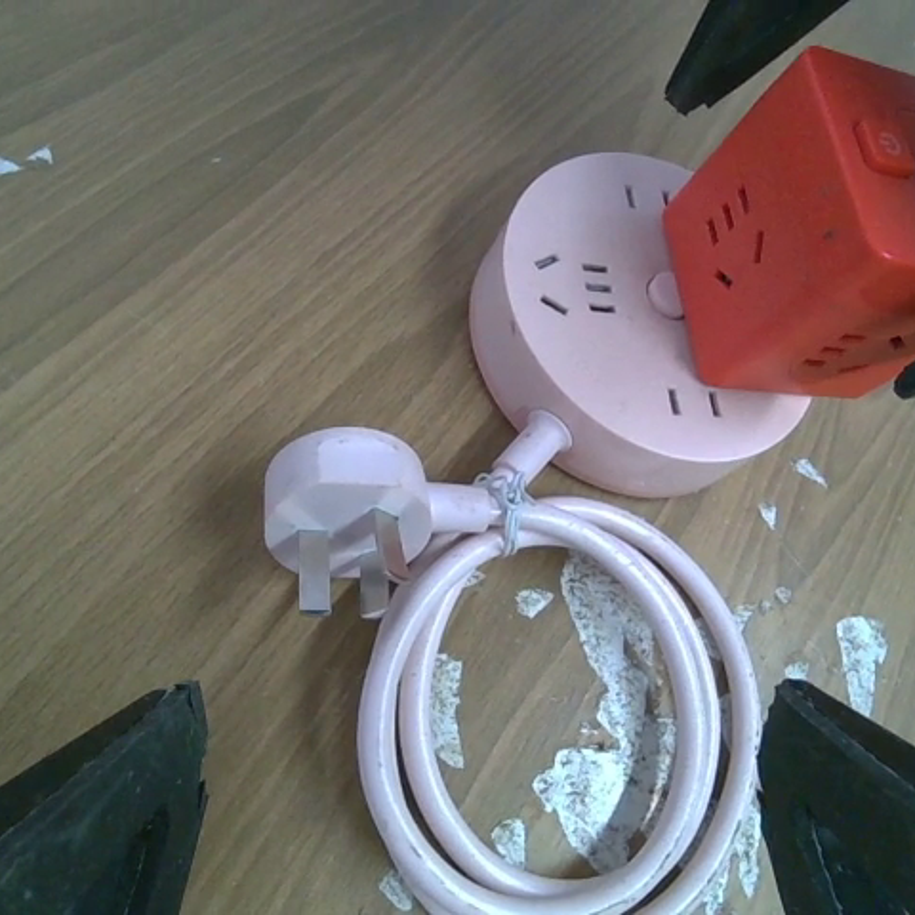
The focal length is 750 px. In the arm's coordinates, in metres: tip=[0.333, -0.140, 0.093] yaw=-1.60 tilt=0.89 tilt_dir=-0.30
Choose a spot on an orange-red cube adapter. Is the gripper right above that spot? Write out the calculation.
Orange-red cube adapter: at (856, 220)
Going straight down, the gripper lands at: (381, 753)
Gap right in the image ~ 0.080 m
Gap up in the image ~ 0.099 m
Image right, in the arm's axes = (cos(yaw), sin(yaw)) = (cos(-1.60), sin(-1.60)) = (-0.029, -1.000)
Image up, in the arm's axes = (-sin(yaw), cos(yaw)) = (1.000, -0.029)
Move = gap right * image right + gap up * image up = 0.080 * (-0.029, -1.000) + 0.099 * (1.000, -0.029) = (0.097, -0.083) m
New position = tip + move = (0.333, -0.140) + (0.097, -0.083) = (0.430, -0.223) m
Length of the move = sqrt(0.097**2 + (-0.083)**2) = 0.128 m
Lined up (within 0.02 m)? 0.128 >= 0.02, so no
